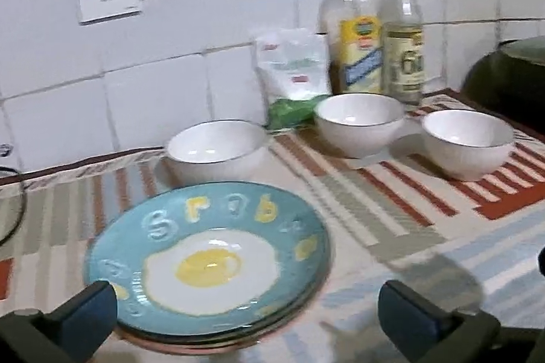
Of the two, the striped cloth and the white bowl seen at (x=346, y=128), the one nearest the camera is the striped cloth.
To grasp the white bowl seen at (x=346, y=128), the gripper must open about 11 centimeters.
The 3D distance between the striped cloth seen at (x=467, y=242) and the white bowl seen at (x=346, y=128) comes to 20 centimeters.
